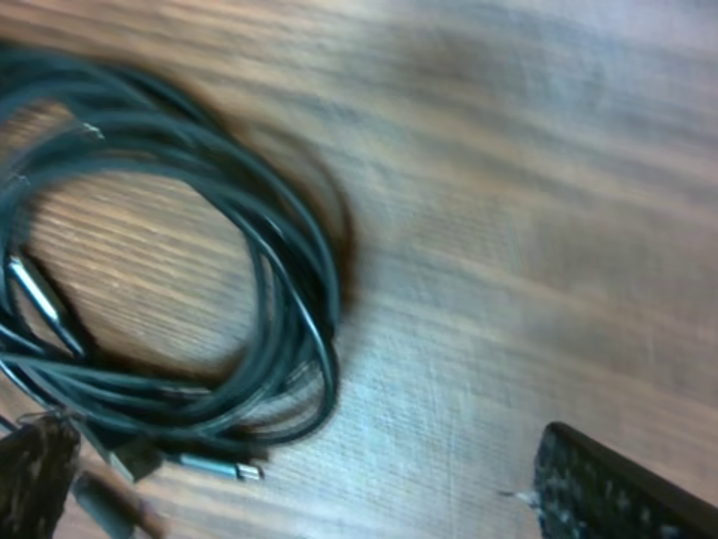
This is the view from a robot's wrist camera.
Seen from the camera, the spot at pixel <47, 410> lies at a depth of 18 cm.
In terms of distance to the camera, between the spot at pixel <513, 508> and the spot at pixel <528, 99> the larger belongs to the spot at pixel <513, 508>.
From where the picture was taken, the spot at pixel <247, 348> is about 15 cm away.
The range from the camera to the spot at pixel <204, 262> is 14 cm.
Seen from the camera, the spot at pixel <443, 123> lies at a depth of 12 cm.
The range from the camera to the spot at pixel <115, 454> is 16 cm.
The vector from the spot at pixel <443, 123> to the spot at pixel <513, 508> has a length of 12 cm.
